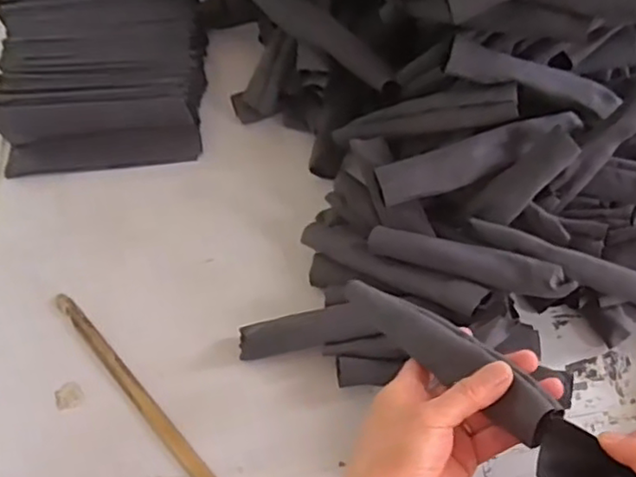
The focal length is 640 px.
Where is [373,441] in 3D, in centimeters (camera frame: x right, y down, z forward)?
(3.1, 11.4, 35.0)

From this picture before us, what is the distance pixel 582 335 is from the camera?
0.55 m

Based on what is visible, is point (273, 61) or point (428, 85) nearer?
point (428, 85)

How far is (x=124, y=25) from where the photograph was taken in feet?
2.57

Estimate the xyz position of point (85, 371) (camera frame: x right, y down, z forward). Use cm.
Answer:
(-19.7, 12.2, 61.0)

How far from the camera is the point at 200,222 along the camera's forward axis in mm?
692

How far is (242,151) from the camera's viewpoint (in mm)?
734

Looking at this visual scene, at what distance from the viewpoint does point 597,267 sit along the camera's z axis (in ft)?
1.67

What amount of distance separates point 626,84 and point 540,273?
0.764 ft

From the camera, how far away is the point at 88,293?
658mm

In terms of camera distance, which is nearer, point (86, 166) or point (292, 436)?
point (292, 436)

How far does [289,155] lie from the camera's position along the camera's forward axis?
715mm

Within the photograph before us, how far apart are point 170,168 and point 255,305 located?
0.654ft

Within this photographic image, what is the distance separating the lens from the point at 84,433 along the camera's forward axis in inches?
22.68

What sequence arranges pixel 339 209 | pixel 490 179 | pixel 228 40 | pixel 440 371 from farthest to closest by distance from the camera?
pixel 228 40
pixel 339 209
pixel 490 179
pixel 440 371

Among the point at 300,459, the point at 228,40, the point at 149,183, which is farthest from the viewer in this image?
the point at 228,40

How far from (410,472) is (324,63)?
448 millimetres

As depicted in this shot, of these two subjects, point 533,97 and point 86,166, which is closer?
point 533,97

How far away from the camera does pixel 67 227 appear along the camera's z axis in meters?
0.71

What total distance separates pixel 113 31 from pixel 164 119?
4.36 inches

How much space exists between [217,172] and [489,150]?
0.968 feet

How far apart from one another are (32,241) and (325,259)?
0.948ft

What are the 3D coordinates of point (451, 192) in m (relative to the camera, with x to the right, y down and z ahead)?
(0.124, -0.041, 0.593)
